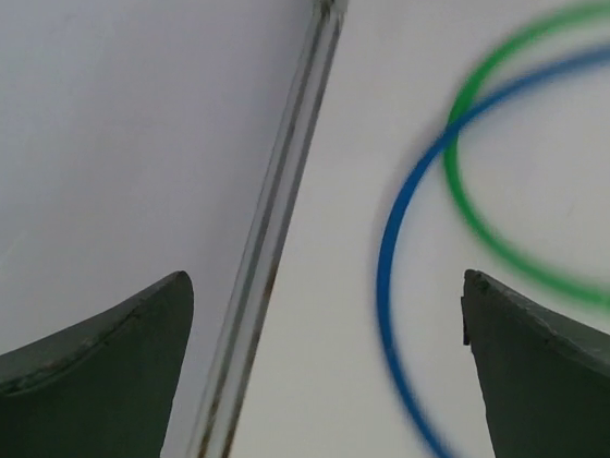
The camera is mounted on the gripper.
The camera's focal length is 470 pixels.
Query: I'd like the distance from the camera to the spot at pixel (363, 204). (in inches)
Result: 16.4 in.
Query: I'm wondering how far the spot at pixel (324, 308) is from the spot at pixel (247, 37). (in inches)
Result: It's about 10.4 in.
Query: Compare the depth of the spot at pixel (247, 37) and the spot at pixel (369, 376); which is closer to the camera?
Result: The spot at pixel (369, 376), I think.
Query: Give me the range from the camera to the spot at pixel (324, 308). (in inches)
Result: It's about 15.7 in away.
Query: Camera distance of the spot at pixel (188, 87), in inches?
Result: Close to 15.1 in.
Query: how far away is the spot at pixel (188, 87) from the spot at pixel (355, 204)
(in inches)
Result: Estimated: 6.7 in.
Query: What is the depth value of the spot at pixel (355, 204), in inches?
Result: 16.5 in from the camera.
